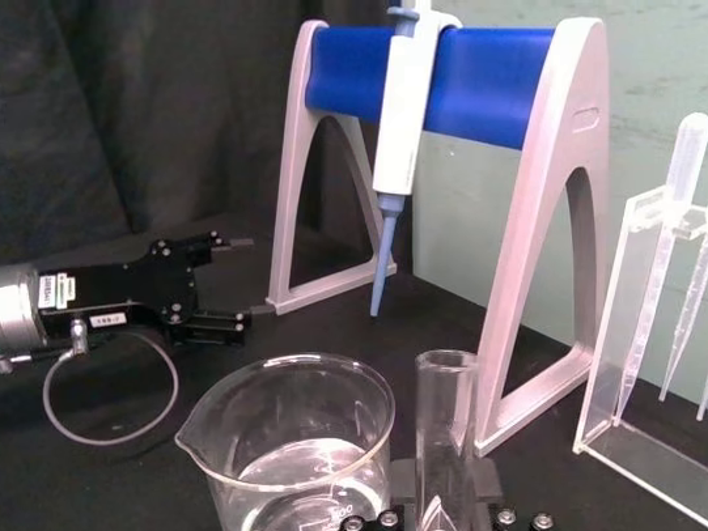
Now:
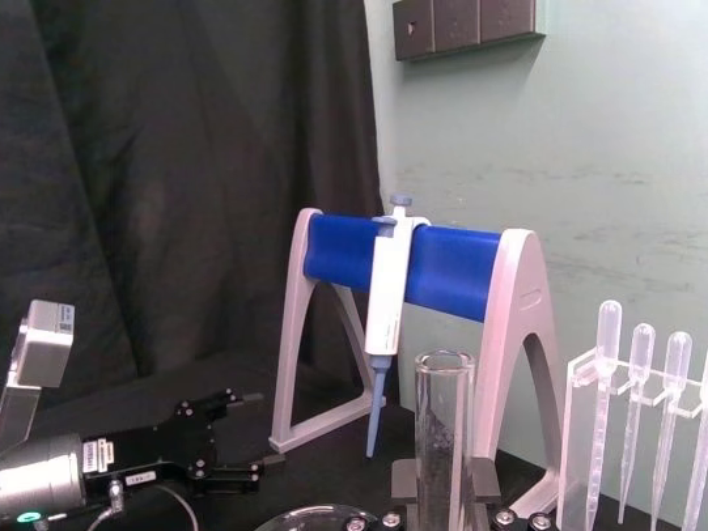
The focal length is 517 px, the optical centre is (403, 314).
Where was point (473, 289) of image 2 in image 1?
[512, 108]
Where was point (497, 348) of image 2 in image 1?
[537, 180]
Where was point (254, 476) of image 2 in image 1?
[238, 326]
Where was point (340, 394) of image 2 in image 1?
[347, 259]
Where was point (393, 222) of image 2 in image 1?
[414, 17]
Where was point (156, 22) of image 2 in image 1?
out of view
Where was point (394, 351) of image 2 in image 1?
[408, 190]
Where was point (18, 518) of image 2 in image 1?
out of view
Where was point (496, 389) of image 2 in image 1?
[531, 232]
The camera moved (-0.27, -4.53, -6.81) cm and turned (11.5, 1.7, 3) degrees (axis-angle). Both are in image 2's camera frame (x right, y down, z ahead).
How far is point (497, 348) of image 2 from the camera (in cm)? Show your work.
In image 1: (537, 180)
Lens distortion: small
With the camera's turn undone = (537, 180) rotated by (-11.5, -1.7, -3) degrees = (513, 281)
Shift in y = 281 - 348 = -67 px
Pixels from centre = 281 - 314 = -33 px
Depth = (focal length * move down - pixels from centre * move ahead) / shift = (517 * (-4.53) - (-33) * (-6.81)) / (-67) = (-2342.01 - 224.73) / (-67) = -2566.74 / (-67) = 38.3 cm
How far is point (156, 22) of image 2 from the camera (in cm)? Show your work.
In image 1: out of view, so can't triangulate
Estimated depth ~ 70.6 cm
